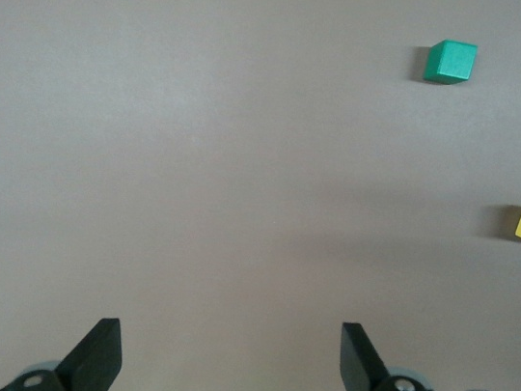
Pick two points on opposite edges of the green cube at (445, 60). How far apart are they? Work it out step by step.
True span ≈ 6.5 cm
Endpoints: (427, 57), (471, 66)
Span in the image = √((471 - 427)² + (66 - 57)²) = 45 px
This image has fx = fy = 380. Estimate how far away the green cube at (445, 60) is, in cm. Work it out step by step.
Depth = focal length × true span / span in the image = 380 × 6.5 / 45 = 54.9 cm
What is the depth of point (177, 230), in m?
0.642
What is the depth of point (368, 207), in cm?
62.8
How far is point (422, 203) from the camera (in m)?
0.625
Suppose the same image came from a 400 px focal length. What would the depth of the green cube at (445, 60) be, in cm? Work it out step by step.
Depth = focal length × true span / span in the image = 400 × 6.5 / 45 = 57.8 cm
